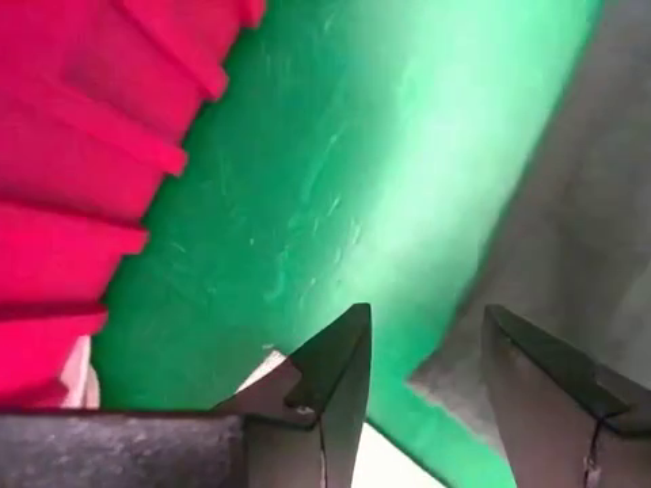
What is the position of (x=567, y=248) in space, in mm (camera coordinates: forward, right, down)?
(144, 84, 2)

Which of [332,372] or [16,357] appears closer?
[332,372]

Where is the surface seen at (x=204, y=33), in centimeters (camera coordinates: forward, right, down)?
(14.5, -3.8, -6.7)

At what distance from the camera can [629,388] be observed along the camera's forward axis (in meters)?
0.059

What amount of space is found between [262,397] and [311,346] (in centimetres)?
1.9

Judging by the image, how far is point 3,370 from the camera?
0.435ft

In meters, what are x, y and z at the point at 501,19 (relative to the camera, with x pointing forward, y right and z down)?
(0.157, 0.065, -0.083)

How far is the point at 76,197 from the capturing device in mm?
129

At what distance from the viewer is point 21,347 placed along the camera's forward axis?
13.5 cm

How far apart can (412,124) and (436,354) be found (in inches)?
3.29

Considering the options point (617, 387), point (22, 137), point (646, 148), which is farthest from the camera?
point (646, 148)

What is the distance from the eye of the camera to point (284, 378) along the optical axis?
0.225 feet

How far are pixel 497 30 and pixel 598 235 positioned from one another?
8.3 centimetres

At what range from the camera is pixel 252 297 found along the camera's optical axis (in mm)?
165

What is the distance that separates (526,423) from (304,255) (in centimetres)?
10.3

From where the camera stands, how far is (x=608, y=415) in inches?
2.06

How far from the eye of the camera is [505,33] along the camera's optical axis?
15.6cm

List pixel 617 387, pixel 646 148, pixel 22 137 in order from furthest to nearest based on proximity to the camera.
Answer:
pixel 646 148 > pixel 22 137 > pixel 617 387

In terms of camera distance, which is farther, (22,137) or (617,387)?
(22,137)

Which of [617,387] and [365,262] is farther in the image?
[365,262]

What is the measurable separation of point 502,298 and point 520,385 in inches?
3.03

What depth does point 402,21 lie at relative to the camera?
0.164 meters
